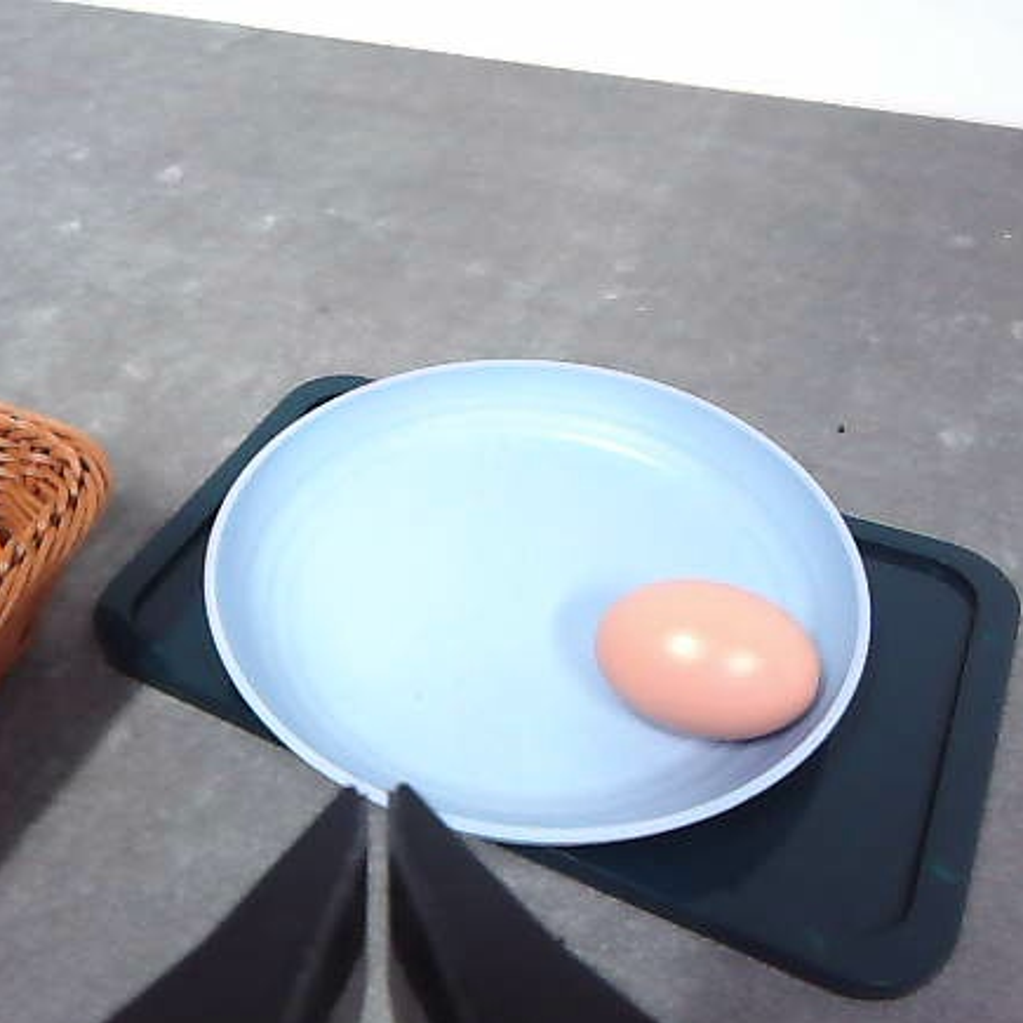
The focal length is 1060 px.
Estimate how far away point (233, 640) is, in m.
0.311
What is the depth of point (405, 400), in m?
0.389
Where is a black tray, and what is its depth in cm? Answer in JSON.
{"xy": [836, 876], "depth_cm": 27.8}
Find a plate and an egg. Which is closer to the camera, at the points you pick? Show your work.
Plate: pixel (429, 542), depth ≈ 36.3 cm
Egg: pixel (699, 657), depth ≈ 28.3 cm
Depths: 28.3 < 36.3
Closer: egg
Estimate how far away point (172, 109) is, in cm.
64.3
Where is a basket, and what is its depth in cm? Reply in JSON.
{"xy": [15, 469], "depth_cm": 34.2}
